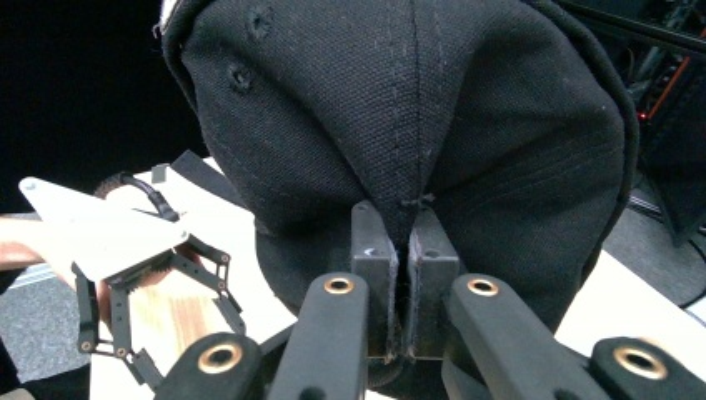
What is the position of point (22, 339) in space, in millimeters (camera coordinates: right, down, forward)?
(-934, 395, 1021)

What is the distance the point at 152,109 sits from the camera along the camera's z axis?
1.095 metres

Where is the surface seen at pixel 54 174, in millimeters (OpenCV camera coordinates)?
(-907, -78, 1092)

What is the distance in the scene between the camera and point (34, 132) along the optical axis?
39.23 inches

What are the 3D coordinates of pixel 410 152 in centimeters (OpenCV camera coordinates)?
(1.3, -1.1, 8.4)

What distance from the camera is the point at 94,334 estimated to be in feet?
0.833

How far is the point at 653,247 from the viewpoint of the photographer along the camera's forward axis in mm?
1354

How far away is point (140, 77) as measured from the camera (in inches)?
40.28

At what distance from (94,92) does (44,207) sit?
0.992 m

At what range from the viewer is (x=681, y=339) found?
15.27 inches

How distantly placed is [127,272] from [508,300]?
27.4cm

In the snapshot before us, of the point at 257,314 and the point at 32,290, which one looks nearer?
the point at 257,314

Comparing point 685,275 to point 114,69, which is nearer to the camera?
point 114,69

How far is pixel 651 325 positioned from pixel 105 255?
53.0cm

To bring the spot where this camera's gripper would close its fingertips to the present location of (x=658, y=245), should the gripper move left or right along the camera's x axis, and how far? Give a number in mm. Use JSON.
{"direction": "right", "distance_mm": 1150}

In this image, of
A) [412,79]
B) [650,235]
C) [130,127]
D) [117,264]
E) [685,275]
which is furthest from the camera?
[650,235]

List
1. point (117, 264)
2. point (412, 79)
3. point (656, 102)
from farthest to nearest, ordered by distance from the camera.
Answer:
point (656, 102) > point (117, 264) > point (412, 79)

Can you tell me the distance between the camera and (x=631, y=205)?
150.9cm

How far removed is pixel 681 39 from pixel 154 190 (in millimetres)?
1552

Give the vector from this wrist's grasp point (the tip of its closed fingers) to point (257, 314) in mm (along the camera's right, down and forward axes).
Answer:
(-114, 120, 286)

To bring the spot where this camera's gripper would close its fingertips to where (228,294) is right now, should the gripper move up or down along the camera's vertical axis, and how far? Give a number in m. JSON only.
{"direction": "down", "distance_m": 0.073}

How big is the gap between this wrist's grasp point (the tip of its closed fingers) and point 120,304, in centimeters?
24.9

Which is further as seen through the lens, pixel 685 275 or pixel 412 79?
pixel 685 275

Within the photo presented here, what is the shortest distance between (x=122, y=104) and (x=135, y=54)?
15.7cm

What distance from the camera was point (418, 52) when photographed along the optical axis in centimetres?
7.9

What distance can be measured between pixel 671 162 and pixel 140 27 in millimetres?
1900

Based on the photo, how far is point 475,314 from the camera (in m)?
0.063
